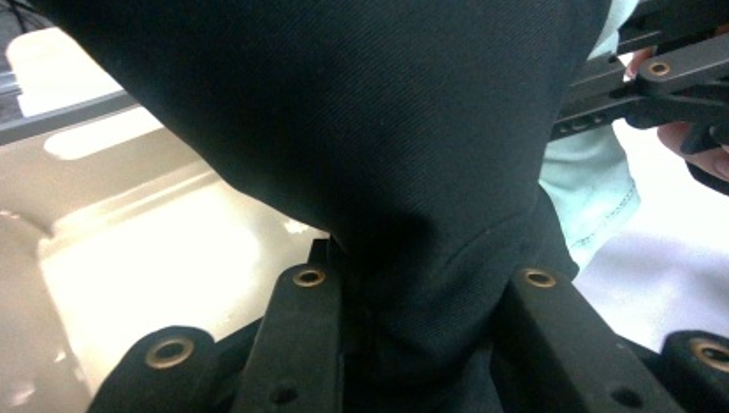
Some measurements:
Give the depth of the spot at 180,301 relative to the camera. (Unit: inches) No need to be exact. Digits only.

10

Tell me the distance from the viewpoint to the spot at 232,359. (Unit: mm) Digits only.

67

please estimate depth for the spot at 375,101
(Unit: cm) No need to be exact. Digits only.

5

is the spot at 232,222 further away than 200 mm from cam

Yes.

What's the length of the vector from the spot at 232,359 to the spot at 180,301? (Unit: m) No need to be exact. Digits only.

0.22

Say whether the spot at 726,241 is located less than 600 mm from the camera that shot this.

Yes.

